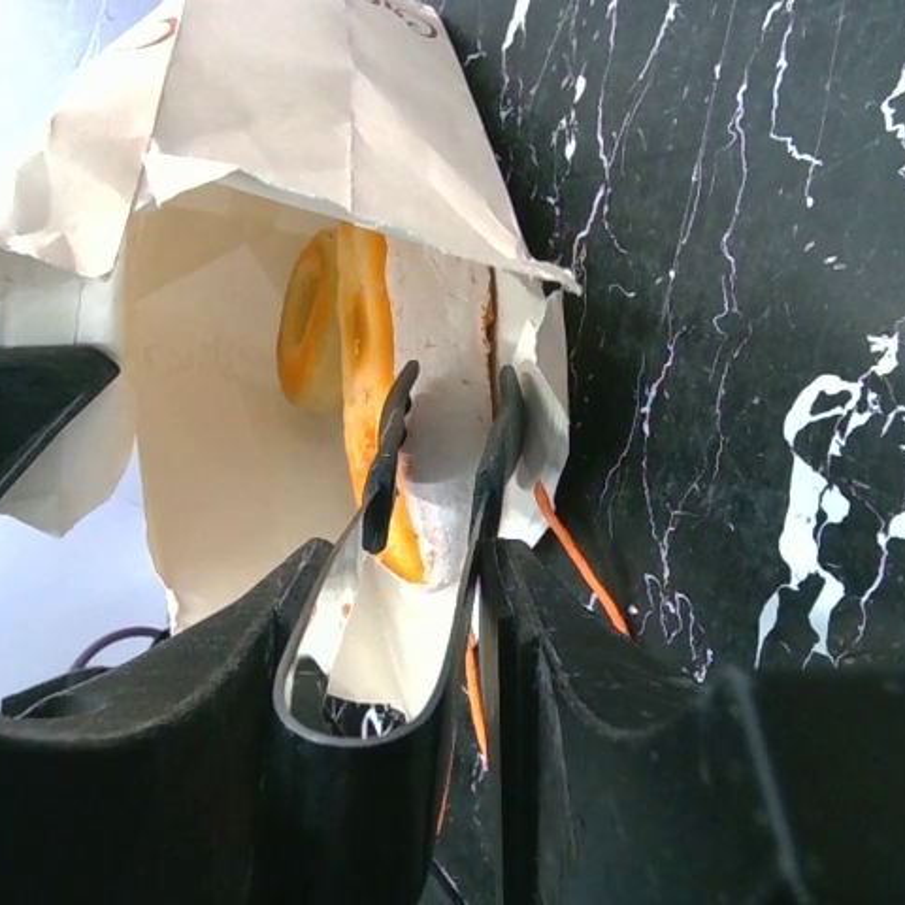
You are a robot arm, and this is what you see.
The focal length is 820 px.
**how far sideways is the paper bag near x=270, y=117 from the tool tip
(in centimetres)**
About 4.0 cm to the left.

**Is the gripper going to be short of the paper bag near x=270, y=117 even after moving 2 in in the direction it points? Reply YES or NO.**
YES

